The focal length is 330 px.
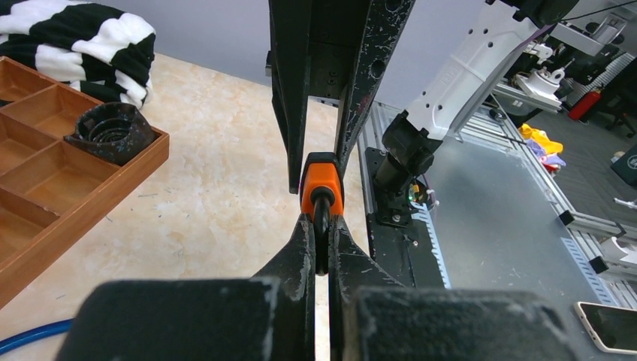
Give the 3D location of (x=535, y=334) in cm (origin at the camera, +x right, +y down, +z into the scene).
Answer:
(2.0, 1.5, 3.1)

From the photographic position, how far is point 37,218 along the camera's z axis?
1.153ft

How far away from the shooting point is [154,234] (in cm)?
40.7

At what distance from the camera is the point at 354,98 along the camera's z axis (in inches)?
7.09

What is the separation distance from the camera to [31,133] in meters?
0.405

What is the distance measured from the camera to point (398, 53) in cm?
76.4

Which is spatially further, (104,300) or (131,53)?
(131,53)

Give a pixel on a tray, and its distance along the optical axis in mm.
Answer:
(52, 177), 406 mm

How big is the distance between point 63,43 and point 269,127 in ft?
1.130

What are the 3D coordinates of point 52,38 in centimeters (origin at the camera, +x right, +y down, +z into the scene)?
(-41.4, -21.6, 49.1)

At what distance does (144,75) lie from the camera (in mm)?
554

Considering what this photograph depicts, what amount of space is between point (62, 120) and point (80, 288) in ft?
0.895

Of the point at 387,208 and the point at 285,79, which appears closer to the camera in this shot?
the point at 285,79

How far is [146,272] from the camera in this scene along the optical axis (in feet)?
1.219

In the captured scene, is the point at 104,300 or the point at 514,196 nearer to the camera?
the point at 104,300

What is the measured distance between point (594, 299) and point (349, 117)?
69.5cm

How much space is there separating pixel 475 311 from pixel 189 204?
1.537 ft

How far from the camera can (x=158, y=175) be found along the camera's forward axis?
0.469 meters
